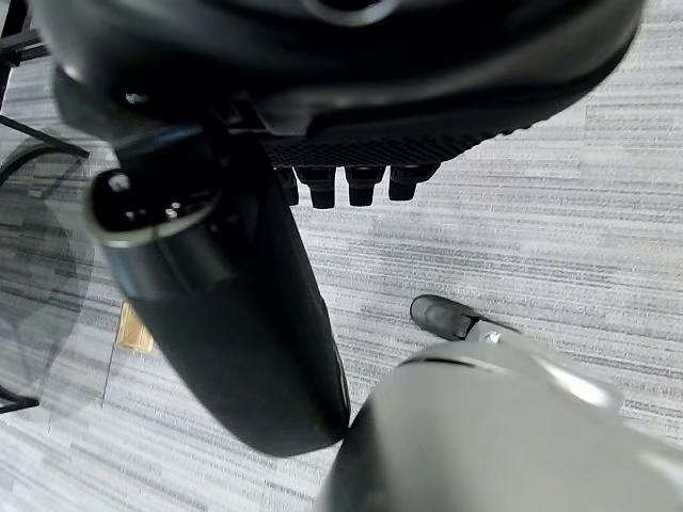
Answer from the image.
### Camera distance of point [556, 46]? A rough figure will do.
Estimated at 5 centimetres.

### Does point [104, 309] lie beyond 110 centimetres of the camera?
no

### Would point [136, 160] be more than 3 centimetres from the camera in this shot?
yes

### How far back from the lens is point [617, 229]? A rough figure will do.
I'd estimate 53 centimetres.

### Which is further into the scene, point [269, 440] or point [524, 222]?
Point [524, 222] is the more distant one.

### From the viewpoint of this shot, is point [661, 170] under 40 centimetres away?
no

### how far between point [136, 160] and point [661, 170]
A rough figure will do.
74 centimetres or so.

